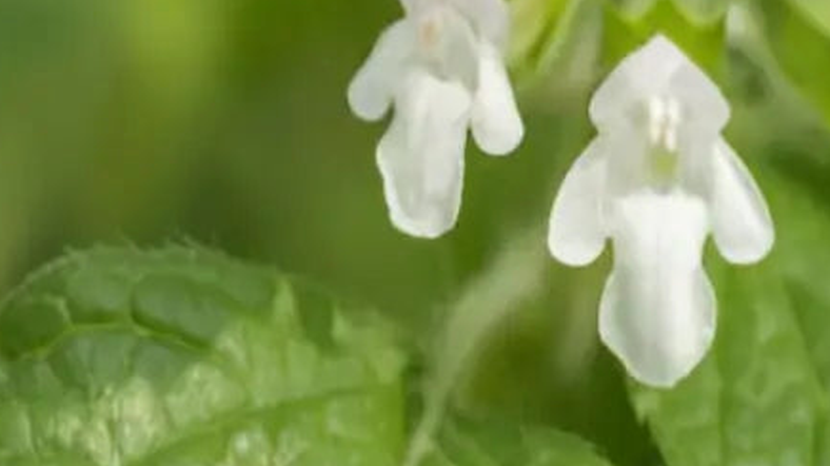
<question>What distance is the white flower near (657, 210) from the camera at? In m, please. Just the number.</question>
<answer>0.152</answer>
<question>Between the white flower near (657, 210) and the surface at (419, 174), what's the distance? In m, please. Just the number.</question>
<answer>0.009</answer>
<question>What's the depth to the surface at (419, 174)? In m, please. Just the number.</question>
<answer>0.153</answer>
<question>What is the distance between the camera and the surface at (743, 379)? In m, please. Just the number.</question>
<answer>0.156</answer>
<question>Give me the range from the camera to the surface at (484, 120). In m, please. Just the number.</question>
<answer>0.153</answer>
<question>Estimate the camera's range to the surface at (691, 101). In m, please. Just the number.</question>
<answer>0.152</answer>
